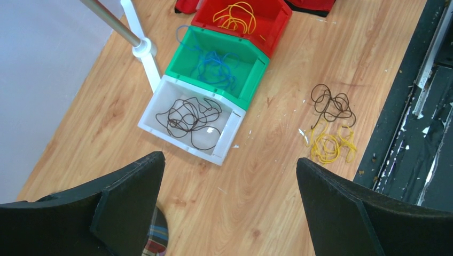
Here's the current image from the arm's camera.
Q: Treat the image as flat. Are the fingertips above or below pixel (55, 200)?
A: above
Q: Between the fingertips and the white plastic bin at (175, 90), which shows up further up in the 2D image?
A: the white plastic bin at (175, 90)
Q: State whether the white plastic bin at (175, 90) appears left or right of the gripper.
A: left
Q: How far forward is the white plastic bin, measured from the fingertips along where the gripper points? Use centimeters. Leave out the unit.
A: 30.5
